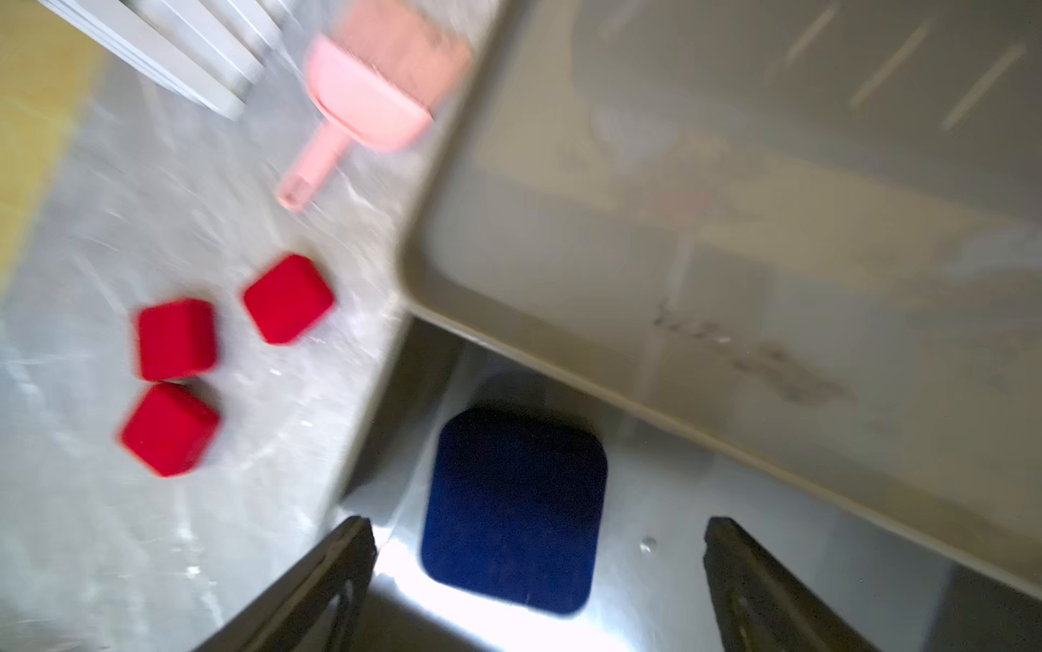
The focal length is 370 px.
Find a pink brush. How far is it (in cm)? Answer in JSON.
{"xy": [388, 64], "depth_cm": 31.9}
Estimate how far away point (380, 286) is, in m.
0.314
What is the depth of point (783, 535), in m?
0.135
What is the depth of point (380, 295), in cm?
31.3
